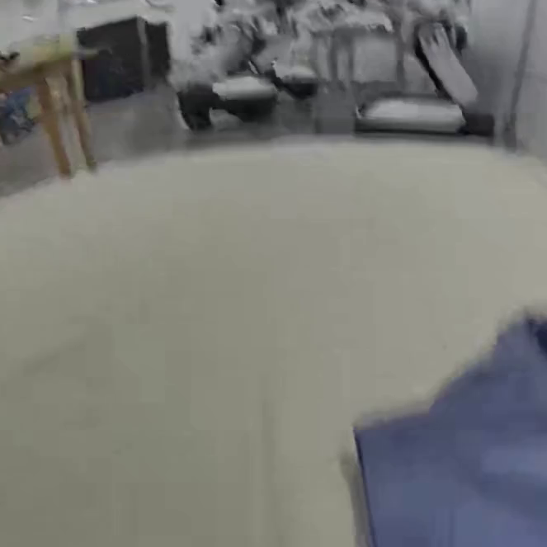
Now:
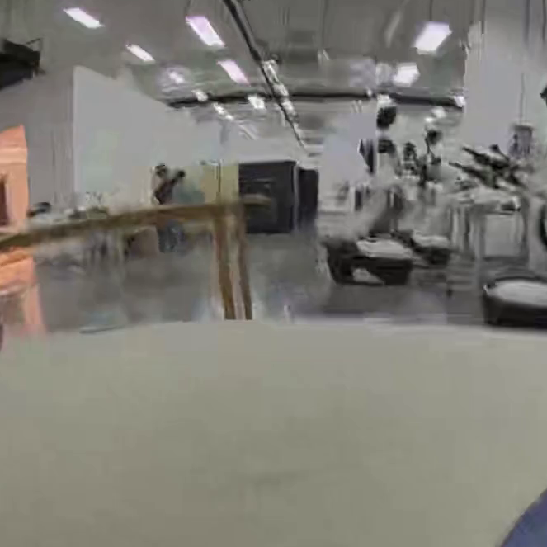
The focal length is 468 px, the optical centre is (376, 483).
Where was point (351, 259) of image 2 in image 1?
[206, 102]
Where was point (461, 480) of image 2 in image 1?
[325, 301]
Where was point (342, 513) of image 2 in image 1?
[158, 375]
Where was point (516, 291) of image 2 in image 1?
[392, 112]
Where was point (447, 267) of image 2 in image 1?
[314, 100]
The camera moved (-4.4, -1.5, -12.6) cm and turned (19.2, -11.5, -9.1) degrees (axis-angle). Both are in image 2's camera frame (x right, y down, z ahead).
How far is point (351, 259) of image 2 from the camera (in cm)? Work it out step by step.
Same point in image 1: (206, 102)
Lens distortion: too large to triangulate
Depth by eye ≈ 338.8 cm
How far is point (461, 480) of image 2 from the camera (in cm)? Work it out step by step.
Same point in image 1: (325, 301)
Lens distortion: too large to triangulate
Depth by eye ≈ 48.7 cm
